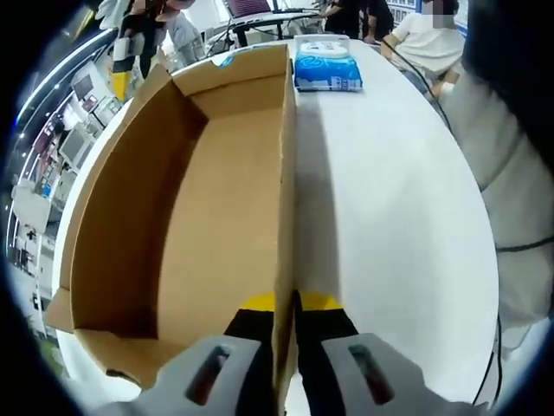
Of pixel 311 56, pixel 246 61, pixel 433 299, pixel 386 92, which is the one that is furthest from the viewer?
pixel 386 92

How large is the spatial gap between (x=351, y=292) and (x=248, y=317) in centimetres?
7.8

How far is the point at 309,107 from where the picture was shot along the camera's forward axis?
0.210 m

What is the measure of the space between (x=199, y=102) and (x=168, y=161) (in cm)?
9.5

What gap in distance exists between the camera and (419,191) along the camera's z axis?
0.142 m

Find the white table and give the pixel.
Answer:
(389,225)

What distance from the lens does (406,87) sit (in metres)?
0.228

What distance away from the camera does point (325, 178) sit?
0.524ft

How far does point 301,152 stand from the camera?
17.6 centimetres

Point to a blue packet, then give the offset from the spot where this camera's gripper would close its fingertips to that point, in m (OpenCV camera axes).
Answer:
[326,68], offset (0.056, -0.246, 0.065)

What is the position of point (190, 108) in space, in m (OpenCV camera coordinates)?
(-0.133, -0.140, 0.196)

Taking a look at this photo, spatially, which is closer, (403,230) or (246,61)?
(403,230)

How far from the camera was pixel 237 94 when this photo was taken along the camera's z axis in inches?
7.66

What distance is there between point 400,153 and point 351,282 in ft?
0.468

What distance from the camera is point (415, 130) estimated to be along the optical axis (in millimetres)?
176

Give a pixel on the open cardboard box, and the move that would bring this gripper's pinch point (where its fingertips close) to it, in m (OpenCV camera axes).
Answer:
[208,199], offset (-0.074, -0.062, 0.040)

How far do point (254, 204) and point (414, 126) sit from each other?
225mm

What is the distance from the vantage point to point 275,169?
0.557ft

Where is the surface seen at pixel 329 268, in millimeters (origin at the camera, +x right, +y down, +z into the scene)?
(31, 42, 127)

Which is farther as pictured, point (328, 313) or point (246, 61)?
point (246, 61)
